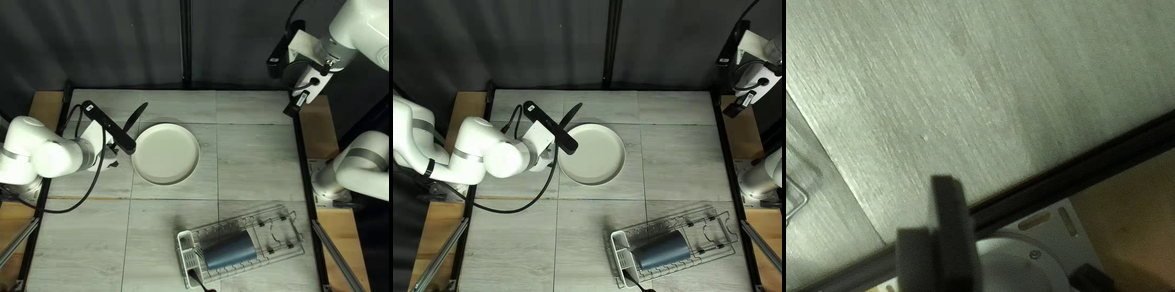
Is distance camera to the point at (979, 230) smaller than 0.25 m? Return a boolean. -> False
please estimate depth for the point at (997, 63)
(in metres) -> 0.496 m.
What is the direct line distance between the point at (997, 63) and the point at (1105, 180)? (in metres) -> 0.132 m.
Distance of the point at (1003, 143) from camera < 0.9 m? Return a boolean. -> True
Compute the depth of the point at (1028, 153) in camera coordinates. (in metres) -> 0.523 m.
